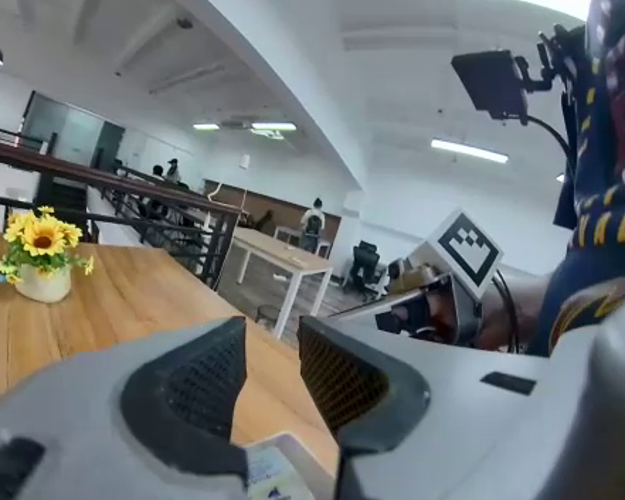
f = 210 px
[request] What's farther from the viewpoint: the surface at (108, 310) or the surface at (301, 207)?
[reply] That's the surface at (301, 207).
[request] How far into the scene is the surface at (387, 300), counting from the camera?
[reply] It's about 0.17 m away.
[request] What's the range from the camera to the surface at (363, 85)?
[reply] I'd say 2.83 m.
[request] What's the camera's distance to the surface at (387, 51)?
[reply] Around 2.02 m.
